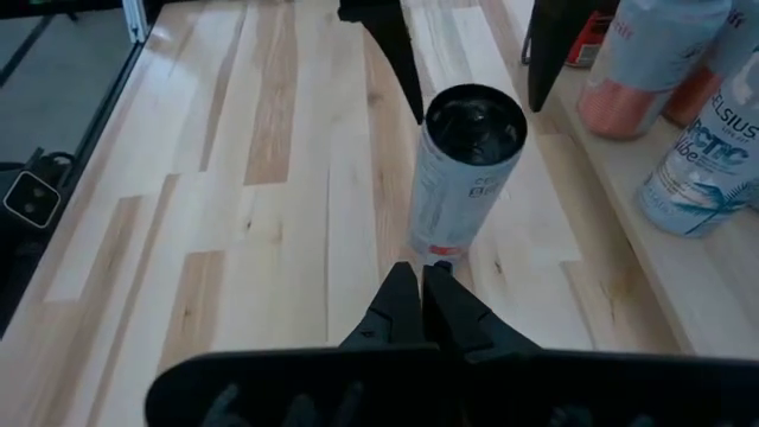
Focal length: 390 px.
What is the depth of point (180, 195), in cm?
39.6
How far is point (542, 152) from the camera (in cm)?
39.7
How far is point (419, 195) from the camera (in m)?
0.255
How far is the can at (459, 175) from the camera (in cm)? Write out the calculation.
Physical size: about 5.3 cm
Endpoints: (416, 161), (501, 189)
Apparent size = sqrt((501 - 416)^2 + (189 - 161)^2) = 89 px
Depth = focal length * physical size / apparent size = 390 * 5.3 / 89 = 23.2 cm
